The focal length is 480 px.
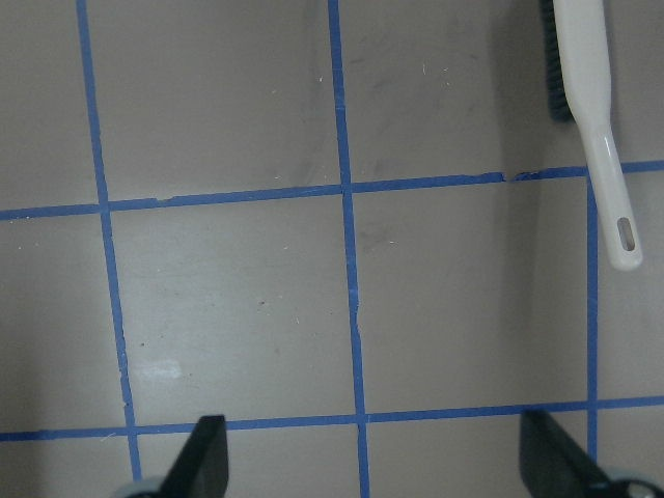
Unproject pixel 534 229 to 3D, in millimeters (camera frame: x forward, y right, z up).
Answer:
(473, 198, 21)

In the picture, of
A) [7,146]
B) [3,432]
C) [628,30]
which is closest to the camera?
[628,30]

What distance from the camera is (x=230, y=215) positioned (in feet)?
1.58

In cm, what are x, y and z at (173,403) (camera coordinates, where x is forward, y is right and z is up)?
(50.8, -16.8, -16.1)

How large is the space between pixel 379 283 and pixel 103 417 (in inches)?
12.85

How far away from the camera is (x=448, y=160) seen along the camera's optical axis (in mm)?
468

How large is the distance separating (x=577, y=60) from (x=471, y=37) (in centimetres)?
9.9

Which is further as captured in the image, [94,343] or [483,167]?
[94,343]

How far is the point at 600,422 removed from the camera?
49.6 cm

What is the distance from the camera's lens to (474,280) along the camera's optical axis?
48.2 centimetres

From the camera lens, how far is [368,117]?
18.31 inches

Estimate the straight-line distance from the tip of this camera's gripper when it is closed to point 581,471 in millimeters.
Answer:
67

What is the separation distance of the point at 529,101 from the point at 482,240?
5.47 inches

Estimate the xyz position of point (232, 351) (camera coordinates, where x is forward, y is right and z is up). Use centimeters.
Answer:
(49.8, -10.4, -10.4)

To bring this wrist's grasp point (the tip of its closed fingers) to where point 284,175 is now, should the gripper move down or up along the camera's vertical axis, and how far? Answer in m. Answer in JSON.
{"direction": "up", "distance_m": 0.132}

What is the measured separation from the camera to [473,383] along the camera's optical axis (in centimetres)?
49.5

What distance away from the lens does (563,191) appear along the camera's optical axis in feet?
1.53

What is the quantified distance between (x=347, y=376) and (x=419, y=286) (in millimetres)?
119

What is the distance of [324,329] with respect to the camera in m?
0.49

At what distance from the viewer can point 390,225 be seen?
0.48 meters

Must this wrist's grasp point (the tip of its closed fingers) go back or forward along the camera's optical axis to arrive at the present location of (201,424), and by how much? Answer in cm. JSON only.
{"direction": "back", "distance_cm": 2.1}

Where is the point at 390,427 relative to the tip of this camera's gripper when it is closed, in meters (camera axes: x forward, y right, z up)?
(0.343, 0.048, -0.128)

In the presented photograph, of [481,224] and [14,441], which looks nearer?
[481,224]

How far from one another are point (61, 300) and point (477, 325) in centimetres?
42.8

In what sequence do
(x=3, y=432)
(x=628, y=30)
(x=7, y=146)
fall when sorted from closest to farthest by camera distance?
(x=628, y=30), (x=7, y=146), (x=3, y=432)

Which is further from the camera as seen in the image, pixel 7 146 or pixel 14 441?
pixel 14 441

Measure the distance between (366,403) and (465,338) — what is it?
12.1 cm
